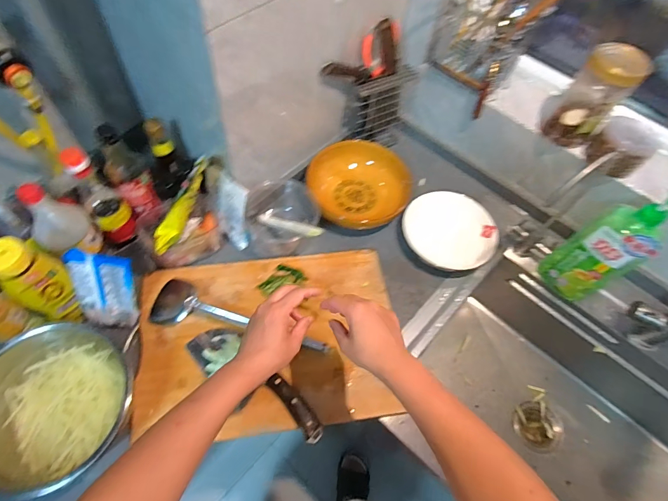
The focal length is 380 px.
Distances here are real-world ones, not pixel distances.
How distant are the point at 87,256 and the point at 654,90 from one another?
1215 mm

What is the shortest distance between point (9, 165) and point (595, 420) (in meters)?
1.389

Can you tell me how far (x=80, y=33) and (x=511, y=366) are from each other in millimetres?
1187

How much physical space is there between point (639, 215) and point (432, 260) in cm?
35.8

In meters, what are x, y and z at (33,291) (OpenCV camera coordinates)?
(-0.473, 0.064, 0.572)

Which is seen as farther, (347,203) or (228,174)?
(347,203)

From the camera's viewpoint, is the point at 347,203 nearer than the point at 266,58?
No

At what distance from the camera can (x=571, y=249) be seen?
770 millimetres

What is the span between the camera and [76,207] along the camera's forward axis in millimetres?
660

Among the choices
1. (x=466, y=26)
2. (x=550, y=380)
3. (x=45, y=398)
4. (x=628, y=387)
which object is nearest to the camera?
(x=45, y=398)

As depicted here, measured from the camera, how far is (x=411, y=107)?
37.32 inches

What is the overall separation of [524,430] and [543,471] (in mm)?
88

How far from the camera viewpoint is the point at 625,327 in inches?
31.24

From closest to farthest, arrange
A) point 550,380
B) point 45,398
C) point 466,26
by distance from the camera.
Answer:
point 45,398, point 466,26, point 550,380

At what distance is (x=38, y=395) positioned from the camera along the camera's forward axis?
58.3 centimetres

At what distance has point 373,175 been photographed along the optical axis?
0.877 meters

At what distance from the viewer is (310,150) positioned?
2.875 feet

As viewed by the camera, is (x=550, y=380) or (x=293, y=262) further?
(x=550, y=380)

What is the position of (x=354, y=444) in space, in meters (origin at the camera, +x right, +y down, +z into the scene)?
(0.068, 0.672, 1.296)

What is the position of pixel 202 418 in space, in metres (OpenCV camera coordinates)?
(-0.139, 0.176, 0.386)

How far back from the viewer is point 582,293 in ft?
2.593

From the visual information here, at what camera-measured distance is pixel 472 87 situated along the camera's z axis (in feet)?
2.720

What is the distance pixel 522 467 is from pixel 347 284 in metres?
0.455
